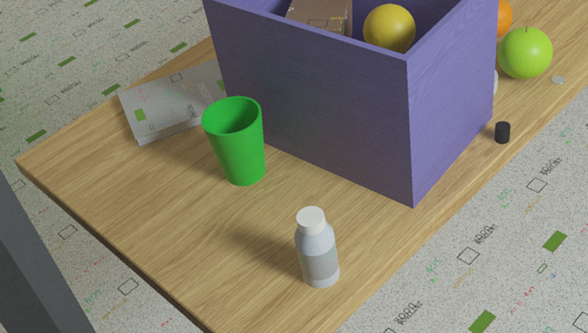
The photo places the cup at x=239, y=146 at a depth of eighty-nine centimetres.
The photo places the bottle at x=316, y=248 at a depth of seventy-six centimetres.
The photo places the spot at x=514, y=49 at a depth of ninety-eight centimetres.
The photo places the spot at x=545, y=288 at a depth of one hundred sixty-six centimetres.
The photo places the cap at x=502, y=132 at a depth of ninety-two centimetres.
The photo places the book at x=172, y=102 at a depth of one hundred eight centimetres.
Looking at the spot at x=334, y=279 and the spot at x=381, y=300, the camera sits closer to the spot at x=334, y=279.
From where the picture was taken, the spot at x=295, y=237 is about seventy-seven centimetres away.
